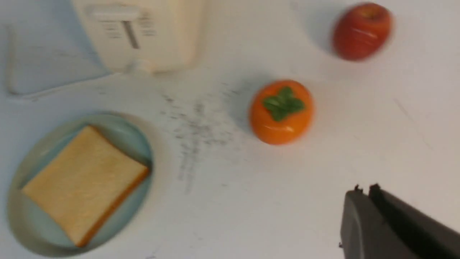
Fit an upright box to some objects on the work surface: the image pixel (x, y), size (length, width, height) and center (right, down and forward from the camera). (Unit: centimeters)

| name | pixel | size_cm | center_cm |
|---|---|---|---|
| orange persimmon | [282, 111] | [7.6, 7.2, 6.0] | [6.6, -1.4, 42.0] |
| red apple | [362, 30] | [7.1, 5.4, 7.3] | [17.8, -12.3, 45.5] |

